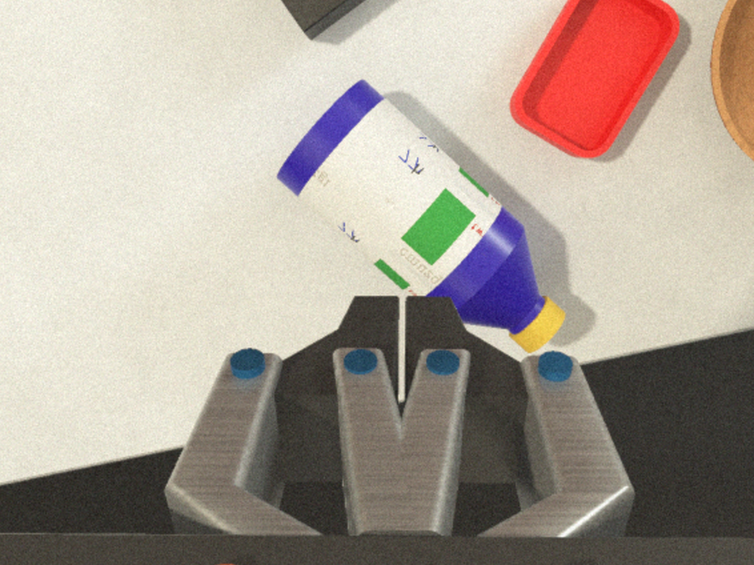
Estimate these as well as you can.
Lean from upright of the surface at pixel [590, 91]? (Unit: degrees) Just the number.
90
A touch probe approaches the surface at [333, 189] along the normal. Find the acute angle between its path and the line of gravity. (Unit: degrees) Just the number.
28
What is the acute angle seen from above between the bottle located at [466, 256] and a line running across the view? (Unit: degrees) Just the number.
42
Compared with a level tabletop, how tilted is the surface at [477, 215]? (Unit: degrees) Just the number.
40
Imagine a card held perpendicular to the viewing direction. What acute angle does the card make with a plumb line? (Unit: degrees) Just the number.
80
